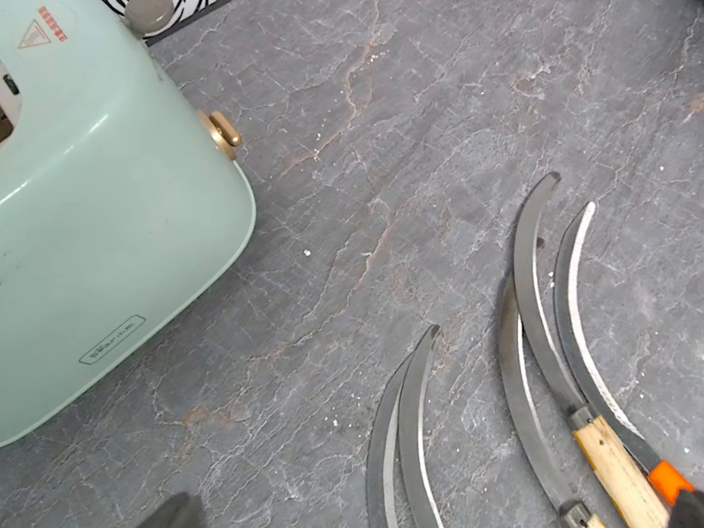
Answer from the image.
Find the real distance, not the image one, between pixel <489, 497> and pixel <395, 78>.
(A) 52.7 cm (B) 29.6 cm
B
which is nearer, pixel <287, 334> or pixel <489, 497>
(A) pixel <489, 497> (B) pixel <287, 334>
A
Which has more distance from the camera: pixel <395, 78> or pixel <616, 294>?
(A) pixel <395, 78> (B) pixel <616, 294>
A
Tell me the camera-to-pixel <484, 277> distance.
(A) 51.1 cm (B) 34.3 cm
B
